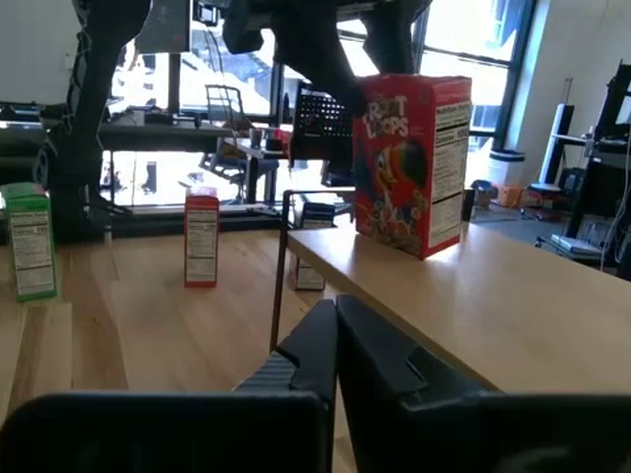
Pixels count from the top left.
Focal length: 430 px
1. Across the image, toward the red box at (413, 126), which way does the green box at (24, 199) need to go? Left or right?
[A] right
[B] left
[A]
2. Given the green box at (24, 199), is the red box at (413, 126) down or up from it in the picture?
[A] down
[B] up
[B]
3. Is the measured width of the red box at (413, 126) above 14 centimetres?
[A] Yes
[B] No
[B]
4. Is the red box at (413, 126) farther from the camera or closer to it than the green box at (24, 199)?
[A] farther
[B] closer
[B]
